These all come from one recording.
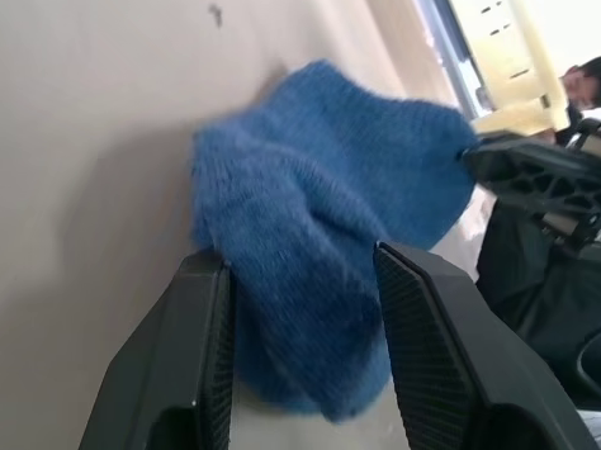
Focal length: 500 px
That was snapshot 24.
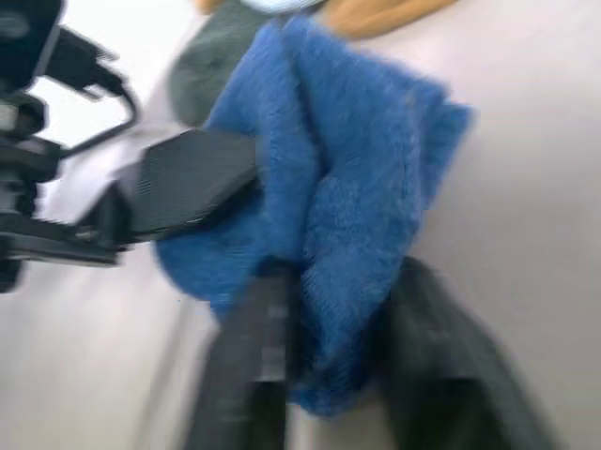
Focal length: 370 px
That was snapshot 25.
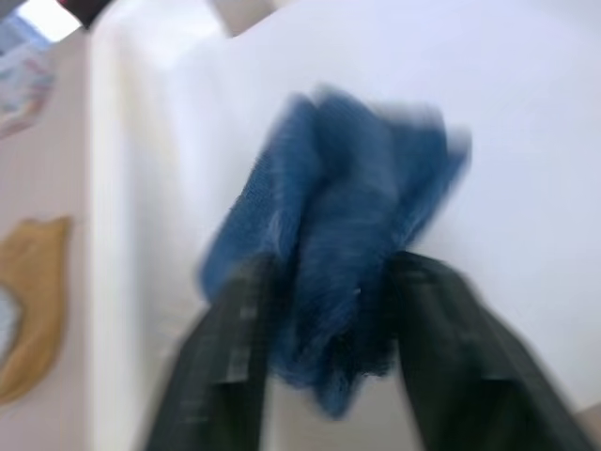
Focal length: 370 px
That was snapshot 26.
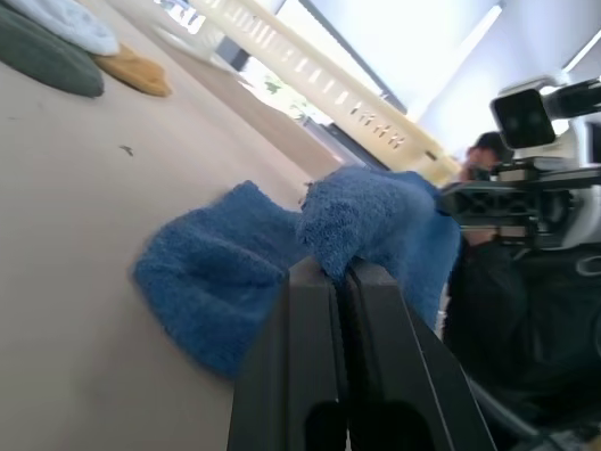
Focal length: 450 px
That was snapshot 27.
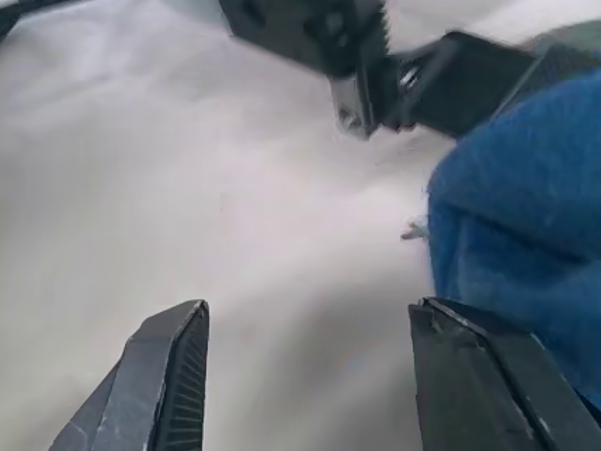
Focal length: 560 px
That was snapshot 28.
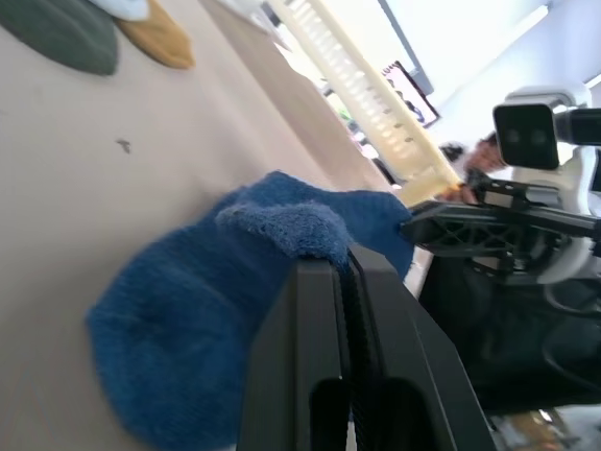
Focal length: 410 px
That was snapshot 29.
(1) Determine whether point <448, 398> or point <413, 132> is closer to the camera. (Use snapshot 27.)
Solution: point <448, 398>
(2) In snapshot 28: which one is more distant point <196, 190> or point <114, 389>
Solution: point <196, 190>
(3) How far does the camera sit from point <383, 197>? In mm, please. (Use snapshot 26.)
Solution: 87 mm
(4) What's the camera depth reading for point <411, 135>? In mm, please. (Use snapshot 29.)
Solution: 395 mm
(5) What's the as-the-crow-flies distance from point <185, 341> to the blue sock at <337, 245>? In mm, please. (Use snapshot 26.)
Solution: 37 mm
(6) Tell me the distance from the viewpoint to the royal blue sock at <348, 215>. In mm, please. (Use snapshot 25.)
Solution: 76 mm
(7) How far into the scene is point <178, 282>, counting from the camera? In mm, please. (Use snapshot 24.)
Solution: 73 mm
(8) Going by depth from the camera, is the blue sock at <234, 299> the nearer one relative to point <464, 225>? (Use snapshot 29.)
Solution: yes
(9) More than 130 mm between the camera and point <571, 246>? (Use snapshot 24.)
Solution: yes
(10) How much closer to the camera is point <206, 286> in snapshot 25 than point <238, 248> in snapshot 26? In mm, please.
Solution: 21 mm
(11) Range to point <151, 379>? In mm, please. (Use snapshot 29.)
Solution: 114 mm
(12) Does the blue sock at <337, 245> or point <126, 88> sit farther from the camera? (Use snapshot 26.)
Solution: point <126, 88>
